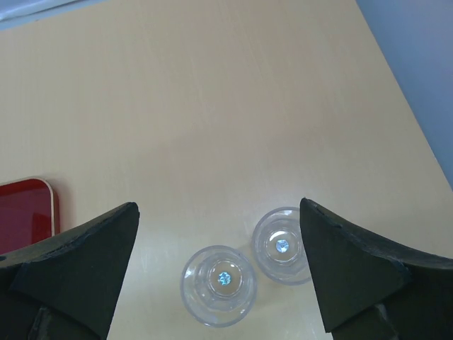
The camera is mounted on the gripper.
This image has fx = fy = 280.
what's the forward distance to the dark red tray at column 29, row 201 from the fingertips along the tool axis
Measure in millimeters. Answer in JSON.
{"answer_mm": 108}
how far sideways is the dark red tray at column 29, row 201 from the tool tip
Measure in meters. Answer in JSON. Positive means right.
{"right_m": -0.235}
